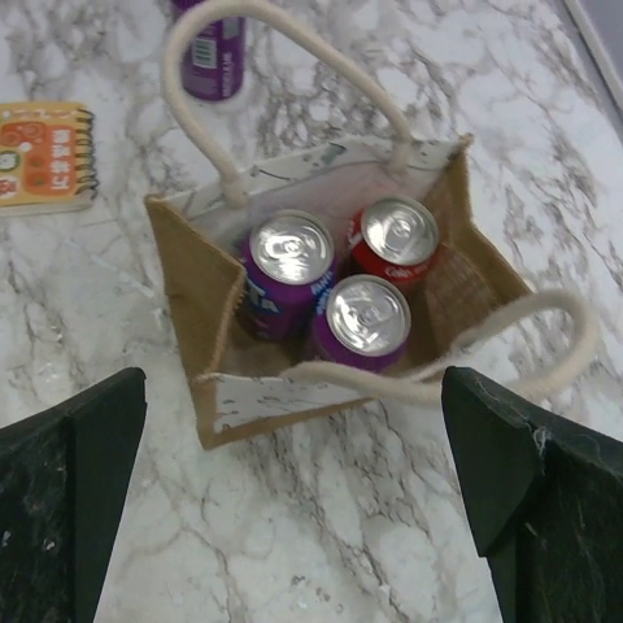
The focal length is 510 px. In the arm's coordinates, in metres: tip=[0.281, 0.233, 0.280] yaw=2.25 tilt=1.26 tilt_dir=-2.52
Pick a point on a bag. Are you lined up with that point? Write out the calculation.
Bag: at (251, 386)
Going straight down, the gripper lands at: (242, 463)
Gap right in the image: about -0.005 m
Gap up in the image: about 0.024 m
Image right, in the arm's axes = (cos(yaw), sin(yaw)) = (cos(2.25), sin(2.25)) = (-0.628, 0.778)
Image up, in the arm's axes = (-sin(yaw), cos(yaw)) = (-0.778, -0.628)
Move = gap right * image right + gap up * image up = -0.005 * (-0.628, 0.778) + 0.024 * (-0.778, -0.628) = (-0.016, -0.019) m
Goal = tip + move = (0.281, 0.233) + (-0.016, -0.019) = (0.265, 0.214) m
Length of the move = sqrt((-0.016)^2 + (-0.019)^2) = 0.025 m
Lined up (within 0.02 m)? 0.025 >= 0.02, so no
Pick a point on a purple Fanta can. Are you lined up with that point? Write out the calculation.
Purple Fanta can: at (213, 61)
Going straight down, the gripper lands at: (242, 463)
Gap right in the image: about -0.043 m
Gap up in the image: about 0.333 m
Image right, in the arm's axes = (cos(yaw), sin(yaw)) = (cos(2.25), sin(2.25)) = (-0.628, 0.778)
Image up, in the arm's axes = (-sin(yaw), cos(yaw)) = (-0.778, -0.628)
Move = gap right * image right + gap up * image up = -0.043 * (-0.628, 0.778) + 0.333 * (-0.778, -0.628) = (-0.232, -0.243) m
Goal = tip + move = (0.281, 0.233) + (-0.232, -0.243) = (0.049, -0.010) m
Length of the move = sqrt((-0.232)^2 + (-0.243)^2) = 0.336 m
Lined up (within 0.02 m)? 0.336 >= 0.02, so no
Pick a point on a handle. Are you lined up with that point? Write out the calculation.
Handle: at (303, 35)
Going straight down, the gripper lands at: (242, 463)
Gap right in the image: about 0.012 m
Gap up in the image: about 0.200 m
Image right, in the arm's axes = (cos(yaw), sin(yaw)) = (cos(2.25), sin(2.25)) = (-0.628, 0.778)
Image up, in the arm's axes = (-sin(yaw), cos(yaw)) = (-0.778, -0.628)
Move = gap right * image right + gap up * image up = 0.012 * (-0.628, 0.778) + 0.200 * (-0.778, -0.628) = (-0.163, -0.116) m
Goal = tip + move = (0.281, 0.233) + (-0.163, -0.116) = (0.118, 0.117) m
Length of the move = sqrt((-0.163)^2 + (-0.116)^2) = 0.200 m
Lined up (within 0.02 m)? 0.200 >= 0.02, so no
